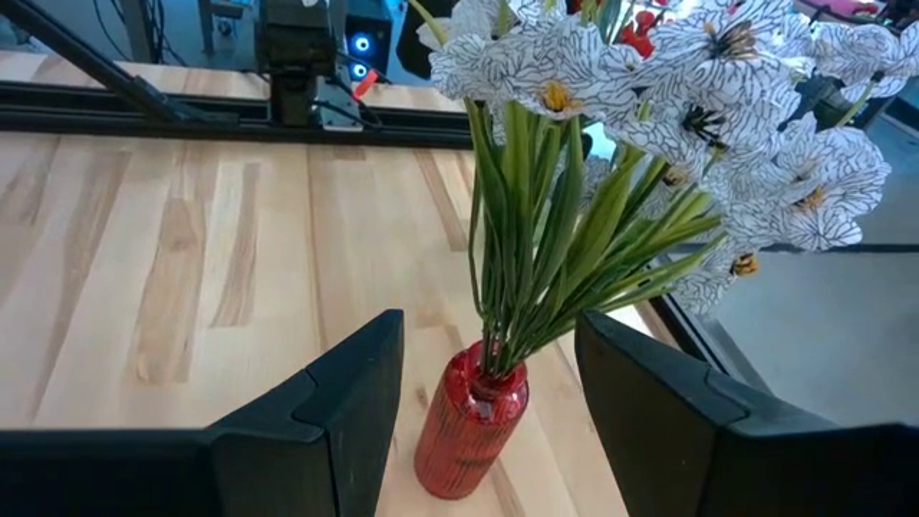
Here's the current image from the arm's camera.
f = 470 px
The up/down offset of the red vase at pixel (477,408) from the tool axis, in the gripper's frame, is 4 in down.
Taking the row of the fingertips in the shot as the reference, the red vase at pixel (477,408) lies below it.
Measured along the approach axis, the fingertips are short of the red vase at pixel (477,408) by 4 in.
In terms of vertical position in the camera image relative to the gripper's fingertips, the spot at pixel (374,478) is further down.
